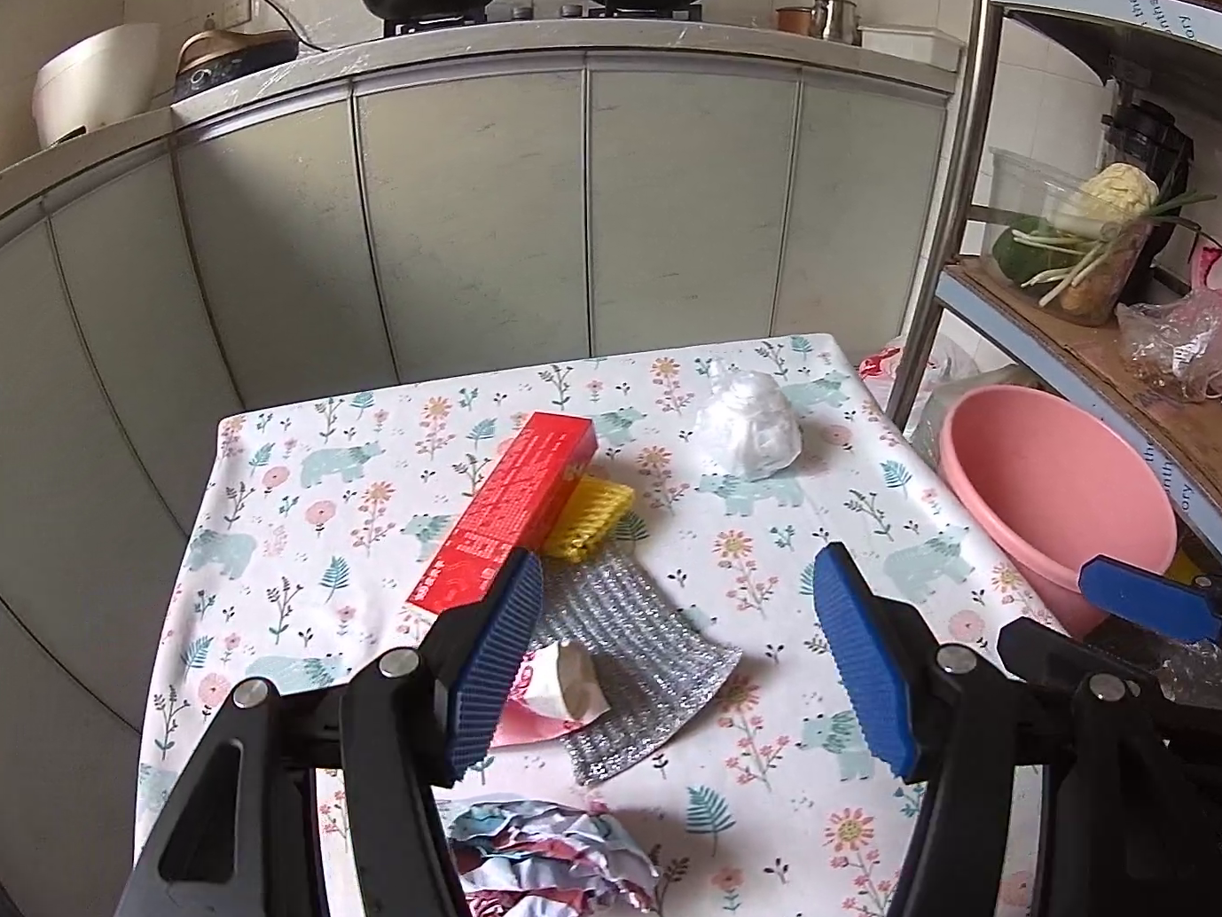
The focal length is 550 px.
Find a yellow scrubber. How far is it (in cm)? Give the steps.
Location: (592, 520)
Endpoints: (561, 508), (614, 536)
Span in pixels = √((614 − 561)² + (536 − 508)²) = 60 px
True span ≈ 3.1 cm
Depth = focal length × true span ÷ span in pixels = 550 × 3.1 ÷ 60 = 28.4 cm
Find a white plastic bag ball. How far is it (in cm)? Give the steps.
Location: (748, 427)
Endpoints: (738, 478), (762, 372)
Span in pixels = √((762 − 738)² + (478 − 372)²) = 109 px
True span ≈ 6.5 cm
Depth = focal length × true span ÷ span in pixels = 550 × 6.5 ÷ 109 = 32.8 cm
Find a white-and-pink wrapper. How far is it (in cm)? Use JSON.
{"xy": [558, 688], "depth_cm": 17.4}
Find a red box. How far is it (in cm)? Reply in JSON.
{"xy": [509, 514], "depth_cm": 25.3}
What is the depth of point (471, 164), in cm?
78.9
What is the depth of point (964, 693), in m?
0.065
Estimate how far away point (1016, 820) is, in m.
0.159
